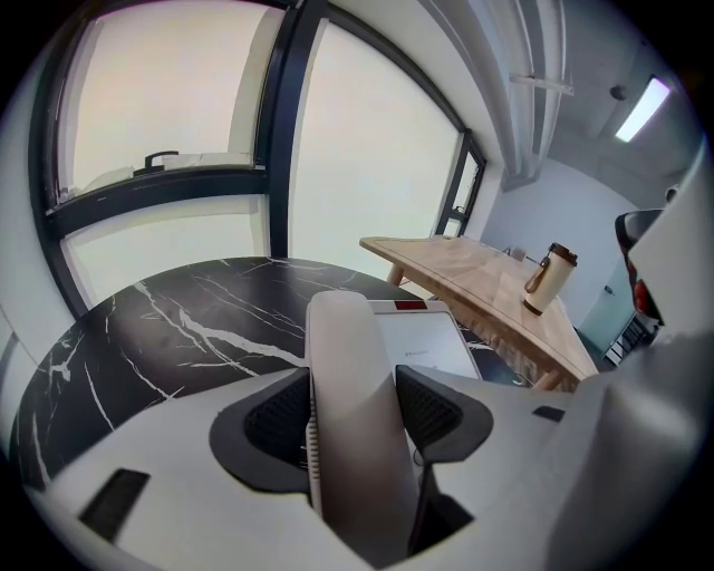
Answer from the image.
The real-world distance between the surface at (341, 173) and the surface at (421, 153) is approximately 73.2 cm.
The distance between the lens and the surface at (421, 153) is 100.5 cm.
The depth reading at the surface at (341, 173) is 75.4 cm.
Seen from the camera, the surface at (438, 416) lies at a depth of 6.3 cm.
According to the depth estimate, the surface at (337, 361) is 10.1 cm from the camera.
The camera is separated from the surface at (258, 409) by 5.7 cm.
